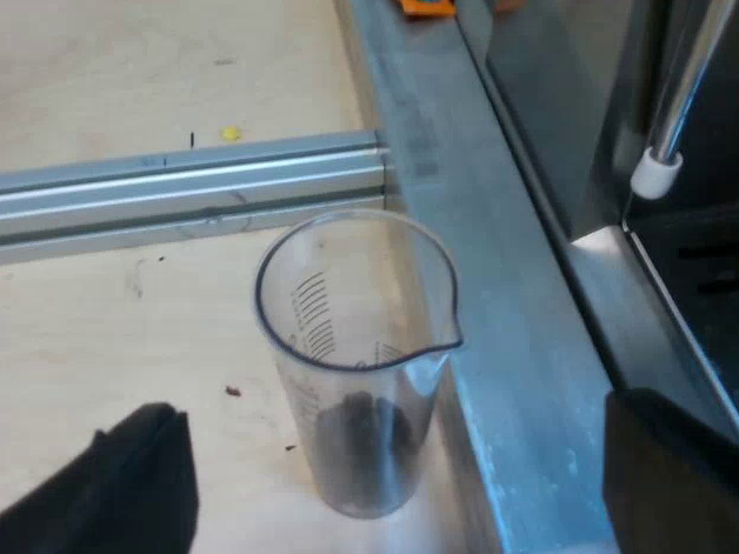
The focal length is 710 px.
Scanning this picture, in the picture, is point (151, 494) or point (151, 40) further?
point (151, 40)

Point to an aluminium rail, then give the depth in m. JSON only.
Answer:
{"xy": [180, 182], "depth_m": 0.322}

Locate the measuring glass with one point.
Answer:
[357, 359]

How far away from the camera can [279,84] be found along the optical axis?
412mm

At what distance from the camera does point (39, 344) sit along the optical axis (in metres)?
0.303

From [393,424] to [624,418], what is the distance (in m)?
0.097

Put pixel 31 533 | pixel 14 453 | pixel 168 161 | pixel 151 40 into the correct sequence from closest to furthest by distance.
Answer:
pixel 31 533
pixel 14 453
pixel 168 161
pixel 151 40

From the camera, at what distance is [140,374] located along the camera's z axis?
0.294m

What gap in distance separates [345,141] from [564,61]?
11.1 cm

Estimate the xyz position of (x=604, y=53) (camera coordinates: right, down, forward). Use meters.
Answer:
(0.075, -0.072, 0.232)

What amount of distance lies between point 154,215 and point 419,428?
0.579 feet

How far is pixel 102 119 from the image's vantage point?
1.292 feet

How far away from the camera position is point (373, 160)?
327mm

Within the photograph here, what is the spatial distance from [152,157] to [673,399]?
0.792 ft

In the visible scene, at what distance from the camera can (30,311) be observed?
0.314 meters

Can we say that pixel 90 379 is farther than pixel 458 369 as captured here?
Yes

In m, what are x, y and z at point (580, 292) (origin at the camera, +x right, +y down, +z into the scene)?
(0.076, 0.006, 0.257)

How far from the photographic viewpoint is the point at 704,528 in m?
0.085

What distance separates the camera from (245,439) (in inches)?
10.82
